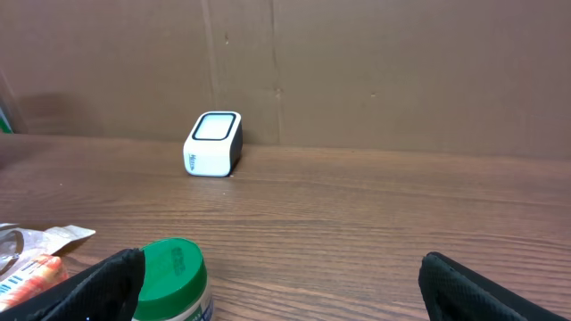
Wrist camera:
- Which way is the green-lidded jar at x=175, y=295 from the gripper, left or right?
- left
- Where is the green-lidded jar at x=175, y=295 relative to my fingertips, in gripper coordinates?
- left by 8.0 centimeters, down by 10.9 centimeters, forward by 7.9 centimeters
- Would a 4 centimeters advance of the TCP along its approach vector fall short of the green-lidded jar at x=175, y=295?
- yes
